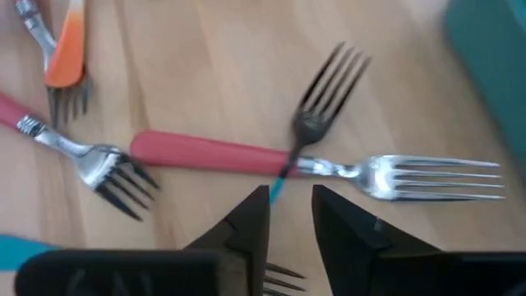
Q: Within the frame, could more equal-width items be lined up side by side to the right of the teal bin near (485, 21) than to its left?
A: no
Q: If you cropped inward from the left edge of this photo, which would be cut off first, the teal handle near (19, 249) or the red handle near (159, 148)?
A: the teal handle
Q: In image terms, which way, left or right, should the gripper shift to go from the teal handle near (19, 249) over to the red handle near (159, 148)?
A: right
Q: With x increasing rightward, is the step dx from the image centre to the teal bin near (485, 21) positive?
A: yes
